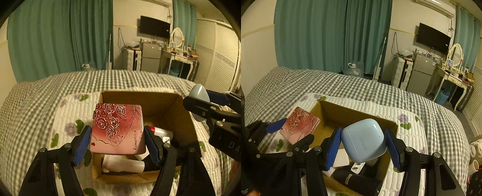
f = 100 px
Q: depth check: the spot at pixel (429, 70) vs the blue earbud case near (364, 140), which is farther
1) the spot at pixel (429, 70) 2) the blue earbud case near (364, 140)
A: 1) the spot at pixel (429, 70)
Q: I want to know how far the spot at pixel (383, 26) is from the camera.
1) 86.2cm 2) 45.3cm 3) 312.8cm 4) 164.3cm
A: 4) 164.3cm
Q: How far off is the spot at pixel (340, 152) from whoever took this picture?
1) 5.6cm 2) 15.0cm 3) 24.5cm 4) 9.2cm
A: 3) 24.5cm
